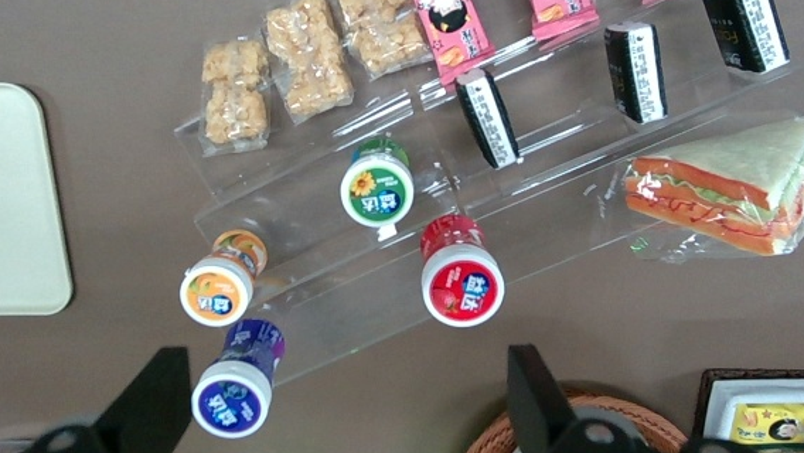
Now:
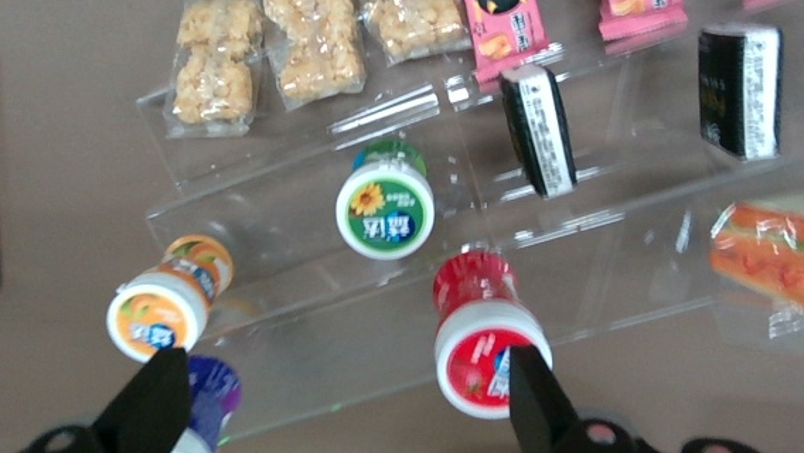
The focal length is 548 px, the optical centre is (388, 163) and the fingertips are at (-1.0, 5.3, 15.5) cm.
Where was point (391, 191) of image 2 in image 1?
[379, 175]
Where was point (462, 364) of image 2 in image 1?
[440, 289]
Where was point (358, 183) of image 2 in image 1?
[355, 172]
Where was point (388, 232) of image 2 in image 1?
[381, 206]
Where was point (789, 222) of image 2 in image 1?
[669, 166]
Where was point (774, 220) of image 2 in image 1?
[661, 165]
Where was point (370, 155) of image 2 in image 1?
[363, 151]
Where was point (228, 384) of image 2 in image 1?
[275, 336]
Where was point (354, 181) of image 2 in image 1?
[352, 171]
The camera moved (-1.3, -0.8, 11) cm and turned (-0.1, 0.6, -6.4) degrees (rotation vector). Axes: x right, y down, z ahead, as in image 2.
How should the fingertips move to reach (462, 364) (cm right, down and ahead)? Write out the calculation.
In image 1: (440, 289)
Lens distortion: small
Without the rotation = (440, 289) rotated by (0.1, -0.6, 6.4) degrees = (420, 293)
Disparity in y = 293 − 364 = -71 px
Pixels from centre = 293 − 163 = 130 px
Depth = (focal length × move down − pixels from centre × move ahead) / disparity = (548 × (-0.8) − 130 × 11) / (-71) = (-438.4 − 1430) / (-71) = -1868.4 / (-71) = 26.3 cm
Right of the camera = (x − centre x) × depth / focal length = (462 − 388) × 26.3 / 548 = 3.6 cm
Down from the camera = (y − centre y) × depth / focal length = (364 − 163) × 26.3 / 548 = 9.6 cm
From the fingertips = (right, down, depth) − fingertips = (3.6, 9.6, 26.3) − (-1.0, 5.3, 15.5) = (4.6, 4.3, 10.8) cm
Between the fingers? no
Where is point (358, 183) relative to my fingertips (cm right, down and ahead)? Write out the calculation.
In image 1: (355, 172)
Lens distortion: small
Without the rotation = (355, 172) rotated by (0.1, -0.6, 6.4) degrees = (349, 167)
Disparity in y = 167 − 183 = -16 px
Pixels from centre = 167 − 163 = 4 px
Depth = (focal length × move down − pixels from centre × move ahead) / disparity = (548 × (-0.8) − 4 × 11) / (-16) = (-438.4 − 44) / (-16) = -482.4 / (-16) = 30.1 cm
Right of the camera = (x − centre x) × depth / focal length = (358 − 388) × 30.1 / 548 = -1.6 cm
Down from the camera = (y − centre y) × depth / focal length = (183 − 163) × 30.1 / 548 = 1.1 cm
From the fingertips = (right, down, depth) − fingertips = (-1.6, 1.1, 30.1) − (-1.0, 5.3, 15.5) = (-0.6, -4.2, 14.6) cm
Between the fingers? no
